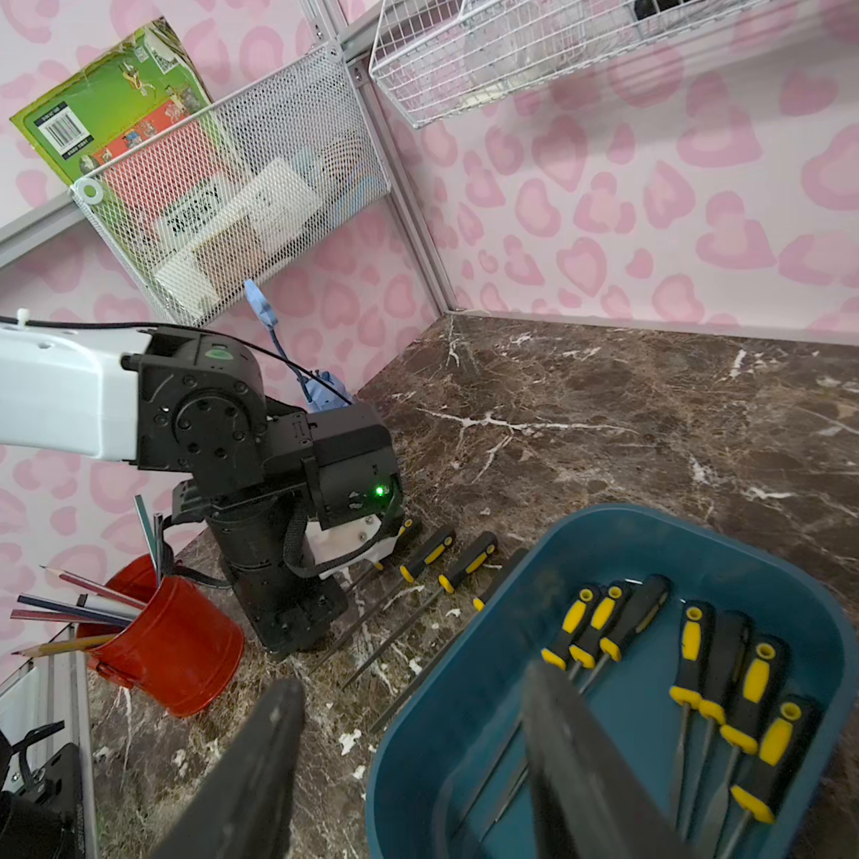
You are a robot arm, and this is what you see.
Along the tool's pointing axis, how far past the tip is the black-and-yellow handle at (x=759, y=792)?
Around 3.0 in
How much should the hand move in the plane at right angles to the fingers to point right at the black-and-yellow handle at (x=759, y=792)?
6.7 in to the right, 6.4 in down
The red cup: left or right of the hand?
Left
sideways offset the teal storage box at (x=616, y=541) vs gripper
5.8 in to the right
Approach-axis distance from fingertips to the teal storage box, please.
Around 8.2 in
